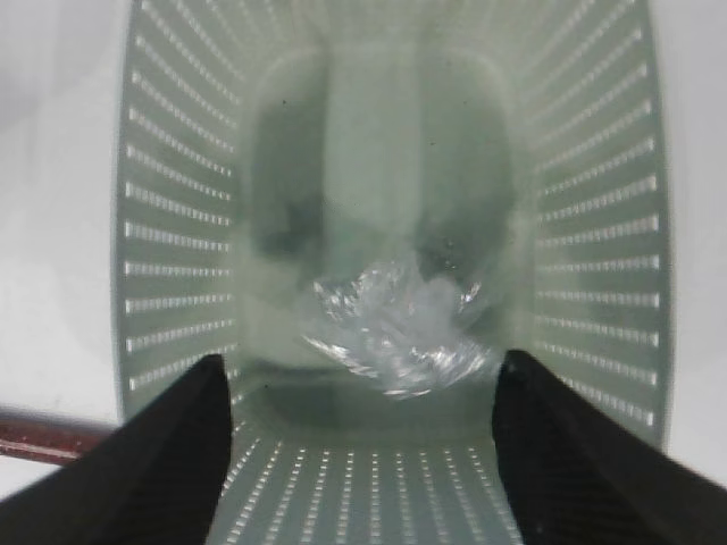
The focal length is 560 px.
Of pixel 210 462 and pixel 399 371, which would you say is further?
pixel 399 371

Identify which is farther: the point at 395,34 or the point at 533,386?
the point at 395,34

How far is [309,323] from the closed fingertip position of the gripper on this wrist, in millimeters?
123

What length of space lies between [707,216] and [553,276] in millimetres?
71

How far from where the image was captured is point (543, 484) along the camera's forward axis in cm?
9.4

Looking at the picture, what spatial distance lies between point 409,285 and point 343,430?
0.223 feet

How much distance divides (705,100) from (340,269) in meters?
0.176

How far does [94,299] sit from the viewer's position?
0.808 ft

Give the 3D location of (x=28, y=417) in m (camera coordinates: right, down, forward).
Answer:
(-0.146, 0.072, 0.244)

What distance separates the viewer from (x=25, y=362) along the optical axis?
0.245 meters

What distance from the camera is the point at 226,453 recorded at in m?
0.113

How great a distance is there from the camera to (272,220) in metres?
0.245

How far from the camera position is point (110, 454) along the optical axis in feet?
0.262

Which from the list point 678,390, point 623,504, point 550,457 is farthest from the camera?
point 678,390

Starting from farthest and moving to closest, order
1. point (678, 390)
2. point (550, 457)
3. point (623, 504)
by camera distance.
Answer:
point (678, 390) > point (550, 457) > point (623, 504)

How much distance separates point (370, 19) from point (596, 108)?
0.350ft

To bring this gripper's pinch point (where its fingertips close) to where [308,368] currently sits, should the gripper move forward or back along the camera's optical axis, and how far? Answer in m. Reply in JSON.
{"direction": "forward", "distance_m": 0.120}

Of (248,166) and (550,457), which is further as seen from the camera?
(248,166)

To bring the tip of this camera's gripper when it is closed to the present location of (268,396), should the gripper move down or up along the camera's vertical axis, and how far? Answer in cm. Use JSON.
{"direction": "down", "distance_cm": 3.8}

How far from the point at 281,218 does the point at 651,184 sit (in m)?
0.162

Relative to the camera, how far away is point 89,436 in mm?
239

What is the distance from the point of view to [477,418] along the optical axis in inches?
9.40

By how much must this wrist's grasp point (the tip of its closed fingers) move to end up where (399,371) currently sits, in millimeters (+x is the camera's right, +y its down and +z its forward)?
(15, 27, 120)

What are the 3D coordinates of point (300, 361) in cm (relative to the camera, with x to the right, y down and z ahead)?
(-2.8, 4.8, 24.1)

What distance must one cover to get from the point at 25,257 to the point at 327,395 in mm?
147

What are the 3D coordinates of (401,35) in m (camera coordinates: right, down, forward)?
(0.016, -0.095, 0.248)

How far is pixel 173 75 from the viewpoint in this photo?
229 millimetres
